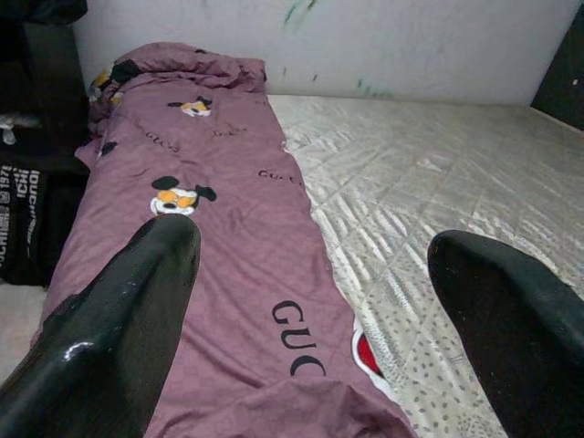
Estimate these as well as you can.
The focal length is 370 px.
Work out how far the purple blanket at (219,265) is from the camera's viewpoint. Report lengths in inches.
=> about 21.9 in
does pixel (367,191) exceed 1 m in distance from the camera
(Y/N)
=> N
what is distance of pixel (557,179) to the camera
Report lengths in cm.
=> about 102.8 cm
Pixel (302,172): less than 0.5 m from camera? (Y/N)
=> N
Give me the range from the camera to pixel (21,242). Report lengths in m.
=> about 0.900 m
